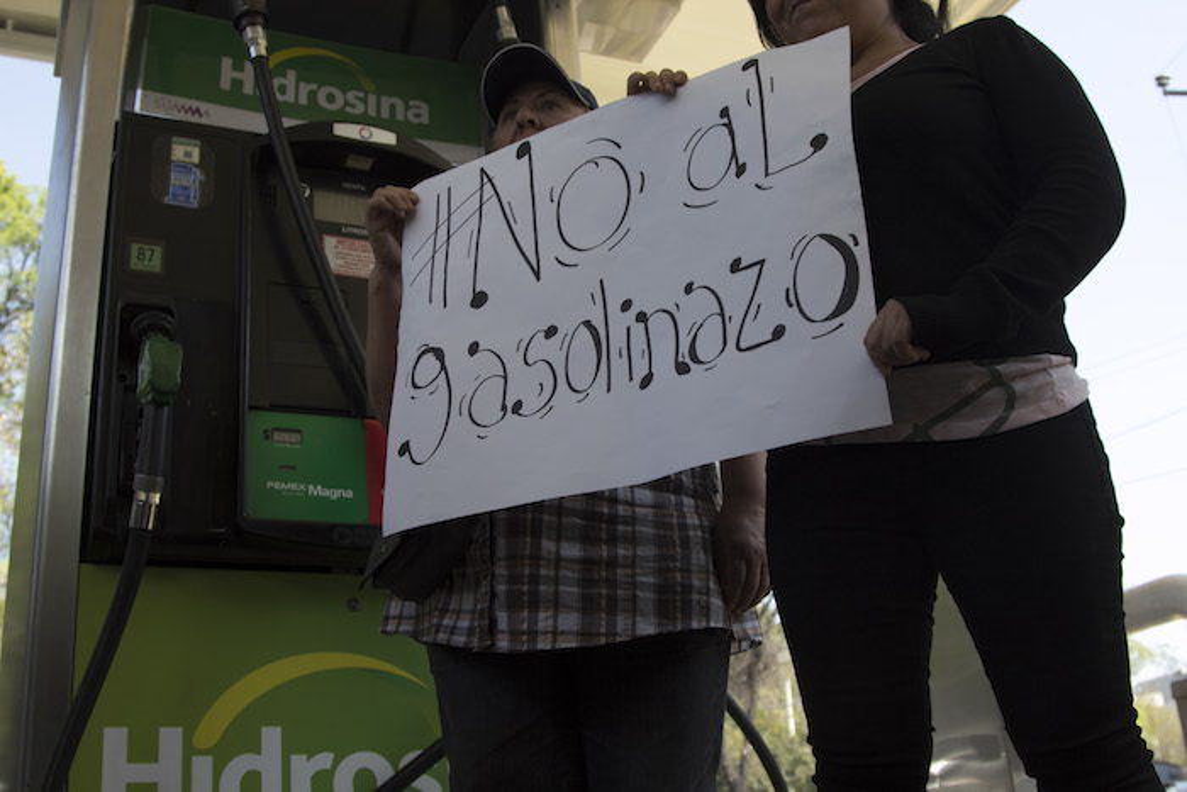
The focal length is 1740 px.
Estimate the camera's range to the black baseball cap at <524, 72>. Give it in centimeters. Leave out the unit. 275.6
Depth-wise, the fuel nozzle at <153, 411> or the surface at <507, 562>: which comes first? surface at <507, 562>
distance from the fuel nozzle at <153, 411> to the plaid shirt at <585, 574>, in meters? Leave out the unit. 0.875
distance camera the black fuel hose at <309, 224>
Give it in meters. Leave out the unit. 3.133
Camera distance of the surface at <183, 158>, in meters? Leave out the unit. 3.258
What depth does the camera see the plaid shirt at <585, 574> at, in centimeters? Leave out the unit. 246.9
